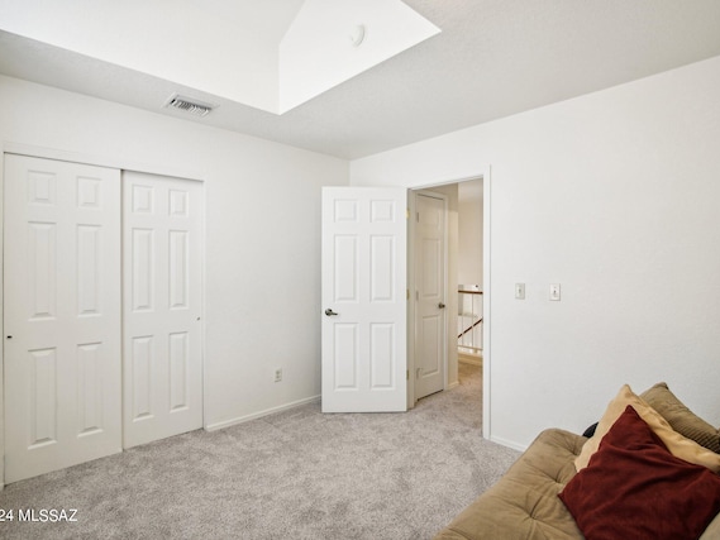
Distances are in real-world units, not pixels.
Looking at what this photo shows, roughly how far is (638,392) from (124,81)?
363 centimetres

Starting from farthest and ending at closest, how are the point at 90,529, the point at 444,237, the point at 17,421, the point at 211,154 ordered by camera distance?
the point at 444,237
the point at 211,154
the point at 17,421
the point at 90,529

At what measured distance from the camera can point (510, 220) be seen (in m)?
2.82

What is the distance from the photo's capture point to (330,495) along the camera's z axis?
7.35 feet

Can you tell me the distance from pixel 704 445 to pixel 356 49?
248cm

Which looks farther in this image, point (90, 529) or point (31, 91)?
point (31, 91)

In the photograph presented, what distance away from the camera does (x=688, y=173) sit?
2.06 meters

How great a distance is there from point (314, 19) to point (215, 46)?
2.22ft

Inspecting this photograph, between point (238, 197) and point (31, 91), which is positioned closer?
point (31, 91)

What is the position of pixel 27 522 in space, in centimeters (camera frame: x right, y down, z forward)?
(-172, 131, 207)

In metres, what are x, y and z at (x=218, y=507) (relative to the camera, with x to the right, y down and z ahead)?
(-0.78, 1.31, 2.16)

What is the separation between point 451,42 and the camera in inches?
76.0

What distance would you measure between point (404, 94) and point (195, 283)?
84.9 inches

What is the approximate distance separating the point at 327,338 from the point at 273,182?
1.52 meters

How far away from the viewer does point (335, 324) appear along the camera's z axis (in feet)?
11.9

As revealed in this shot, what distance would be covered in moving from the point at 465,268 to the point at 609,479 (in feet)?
20.2

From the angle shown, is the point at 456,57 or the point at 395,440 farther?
the point at 395,440

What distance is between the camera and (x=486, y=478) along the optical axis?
94.1 inches

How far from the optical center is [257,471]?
8.30 feet

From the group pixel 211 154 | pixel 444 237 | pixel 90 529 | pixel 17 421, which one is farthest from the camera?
pixel 444 237

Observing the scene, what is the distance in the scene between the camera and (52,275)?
8.41 feet

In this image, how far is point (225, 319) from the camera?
3287 millimetres

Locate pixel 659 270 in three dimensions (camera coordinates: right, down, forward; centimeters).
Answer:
(172, 0, 216)
